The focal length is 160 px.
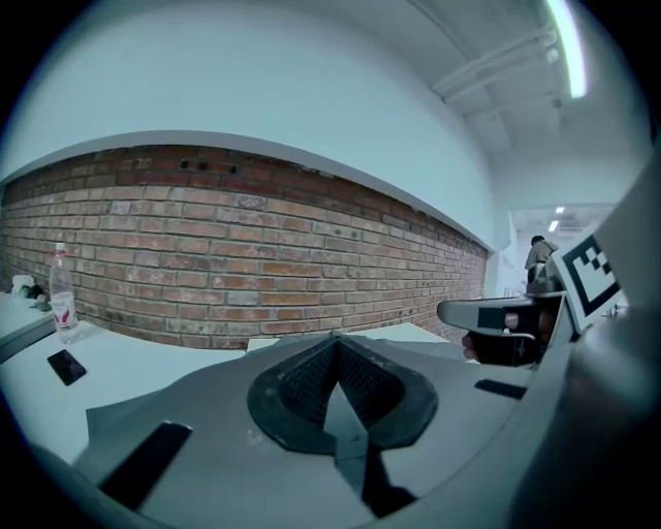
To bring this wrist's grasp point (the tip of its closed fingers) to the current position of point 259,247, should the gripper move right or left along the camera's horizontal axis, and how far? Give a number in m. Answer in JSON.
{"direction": "left", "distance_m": 0.277}

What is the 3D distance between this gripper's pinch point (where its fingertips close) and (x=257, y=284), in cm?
51.1

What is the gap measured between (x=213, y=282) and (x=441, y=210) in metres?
1.192

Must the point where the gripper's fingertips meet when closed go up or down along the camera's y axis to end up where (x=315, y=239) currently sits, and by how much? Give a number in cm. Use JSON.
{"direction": "up", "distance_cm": 14.9}

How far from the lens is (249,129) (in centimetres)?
35.6

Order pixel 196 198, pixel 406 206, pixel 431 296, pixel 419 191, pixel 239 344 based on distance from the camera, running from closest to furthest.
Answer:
pixel 196 198 < pixel 239 344 < pixel 419 191 < pixel 406 206 < pixel 431 296

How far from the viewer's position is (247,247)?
510mm

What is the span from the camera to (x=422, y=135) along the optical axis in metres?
0.724

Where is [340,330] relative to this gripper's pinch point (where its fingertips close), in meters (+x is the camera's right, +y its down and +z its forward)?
(0.021, 0.266, 0.589)

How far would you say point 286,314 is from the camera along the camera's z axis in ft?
1.918

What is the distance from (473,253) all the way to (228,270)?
2.226 m

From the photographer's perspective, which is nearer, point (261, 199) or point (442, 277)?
point (261, 199)

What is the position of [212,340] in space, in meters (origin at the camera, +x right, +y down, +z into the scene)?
(-0.454, 0.291, 0.457)

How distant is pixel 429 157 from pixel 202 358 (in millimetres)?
1397

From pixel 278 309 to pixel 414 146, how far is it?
1.063 m

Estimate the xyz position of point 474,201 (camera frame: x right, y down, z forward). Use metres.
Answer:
(1.331, -0.576, 1.124)

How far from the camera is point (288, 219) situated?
1.872 ft

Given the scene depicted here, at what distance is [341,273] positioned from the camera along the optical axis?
68.4 centimetres

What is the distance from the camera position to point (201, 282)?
17.43 inches

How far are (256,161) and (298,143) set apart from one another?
193 mm

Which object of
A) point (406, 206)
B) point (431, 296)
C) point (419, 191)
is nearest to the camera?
point (419, 191)

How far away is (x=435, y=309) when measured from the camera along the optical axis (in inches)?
42.77

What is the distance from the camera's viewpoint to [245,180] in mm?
487

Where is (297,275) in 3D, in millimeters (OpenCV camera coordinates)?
(-142, 50, 599)

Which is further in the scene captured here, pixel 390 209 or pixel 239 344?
pixel 390 209

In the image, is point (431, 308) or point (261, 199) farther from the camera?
point (431, 308)

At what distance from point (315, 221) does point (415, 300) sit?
2.659 ft
